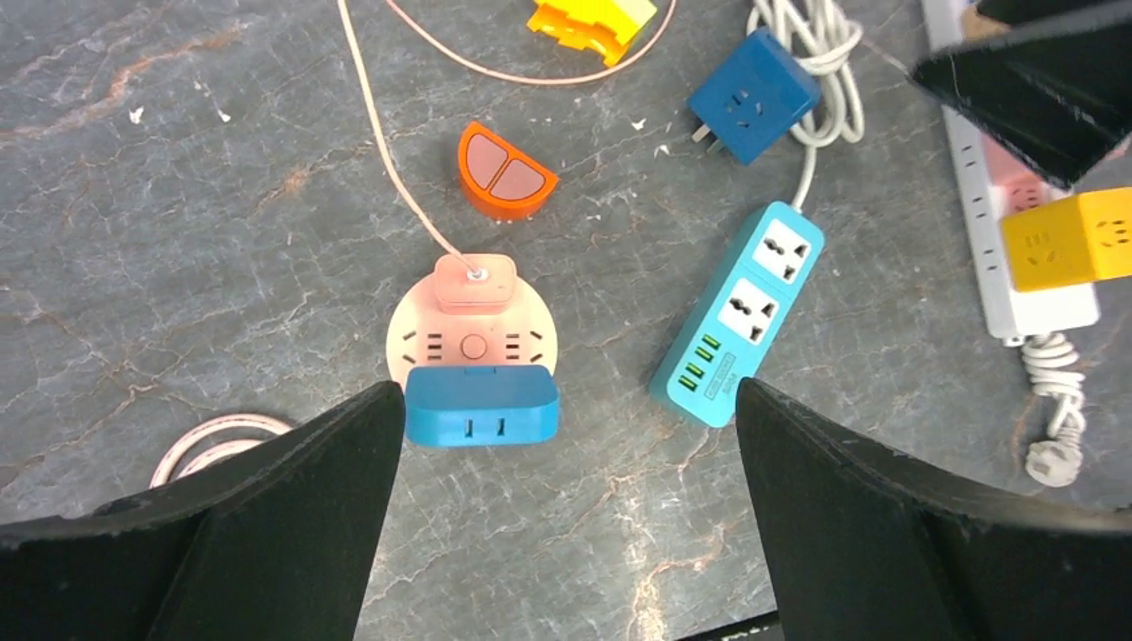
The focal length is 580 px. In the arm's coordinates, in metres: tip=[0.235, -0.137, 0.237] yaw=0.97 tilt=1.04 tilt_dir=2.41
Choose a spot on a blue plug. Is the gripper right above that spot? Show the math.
Blue plug: pixel (481, 406)
Where the gripper would land: (524, 399)
Gap right in the picture ≈ -0.018 m
Gap up in the picture ≈ -0.002 m
Picture right, in the arm's axes = (cos(yaw), sin(yaw)) = (cos(0.97), sin(0.97)) = (0.565, 0.825)
Picture up, in the arm's axes = (-sin(yaw), cos(yaw)) = (-0.825, 0.565)
Move = gap right · picture right + gap up · picture up = -0.018 · (0.565, 0.825) + (-0.002) · (-0.825, 0.565) = (-0.009, -0.016) m
New position = tip + move = (0.235, -0.137) + (-0.009, -0.016) = (0.226, -0.153) m
Distance to move = √((-0.009)² + (-0.016)²) = 0.018 m
Lined up (within 0.02 m)? 0.018 < 0.02, so yes
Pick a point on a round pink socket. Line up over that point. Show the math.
Round pink socket: pixel (470, 345)
Where the gripper would land: (524, 399)
Gap right in the picture ≈ -0.018 m
Gap up in the picture ≈ 0.033 m
Picture right, in the arm's axes = (cos(yaw), sin(yaw)) = (cos(0.97), sin(0.97)) = (0.565, 0.825)
Picture up, in the arm's axes = (-sin(yaw), cos(yaw)) = (-0.825, 0.565)
Move = gap right · picture right + gap up · picture up = -0.018 · (0.565, 0.825) + 0.033 · (-0.825, 0.565) = (-0.037, 0.004) m
New position = tip + move = (0.235, -0.137) + (-0.037, 0.004) = (0.198, -0.133) m
Distance to move = √((-0.037)² + 0.004²) = 0.037 m
Lined up to begin with (within 0.02 m)? 0.037 ≥ 0.02, so no
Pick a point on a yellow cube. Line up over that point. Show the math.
Yellow cube: pixel (1075, 238)
Where the gripper would land: (524, 399)
Gap right in the picture ≈ 0.376 m
Gap up in the picture ≈ 0.104 m
Picture right, in the arm's axes = (cos(yaw), sin(yaw)) = (cos(0.97), sin(0.97)) = (0.565, 0.825)
Picture up, in the arm's axes = (-sin(yaw), cos(yaw)) = (-0.825, 0.565)
Move = gap right · picture right + gap up · picture up = 0.376 · (0.565, 0.825) + 0.104 · (-0.825, 0.565) = (0.127, 0.369) m
New position = tip + move = (0.235, -0.137) + (0.127, 0.369) = (0.362, 0.232) m
Distance to move = √(0.127² + 0.369²) = 0.390 m
Lined up to begin with (within 0.02 m)? 0.390 ≥ 0.02, so no
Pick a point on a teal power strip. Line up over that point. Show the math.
Teal power strip: pixel (737, 314)
Where the gripper would land: (524, 399)
Gap right in the picture ≈ 0.154 m
Gap up in the picture ≈ 0.055 m
Picture right, in the arm's axes = (cos(yaw), sin(yaw)) = (cos(0.97), sin(0.97)) = (0.565, 0.825)
Picture up, in the arm's axes = (-sin(yaw), cos(yaw)) = (-0.825, 0.565)
Move = gap right · picture right + gap up · picture up = 0.154 · (0.565, 0.825) + 0.055 · (-0.825, 0.565) = (0.042, 0.158) m
New position = tip + move = (0.235, -0.137) + (0.042, 0.158) = (0.277, 0.021) m
Distance to move = √(0.042² + 0.158²) = 0.163 m
Lined up to begin with (within 0.02 m)? 0.163 ≥ 0.02, so no
